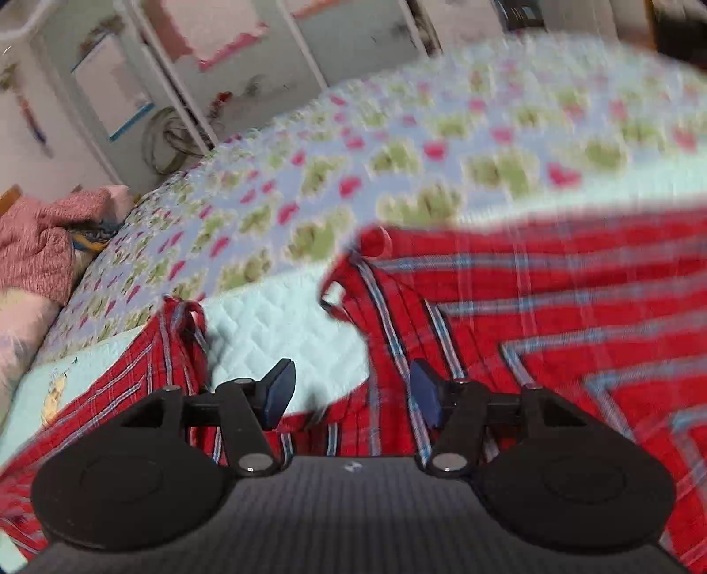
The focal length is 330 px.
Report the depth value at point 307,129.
Close to 54.5 cm.
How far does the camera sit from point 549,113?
Approximately 25.9 cm.
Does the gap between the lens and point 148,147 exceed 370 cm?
Nope
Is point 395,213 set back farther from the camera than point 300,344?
Yep
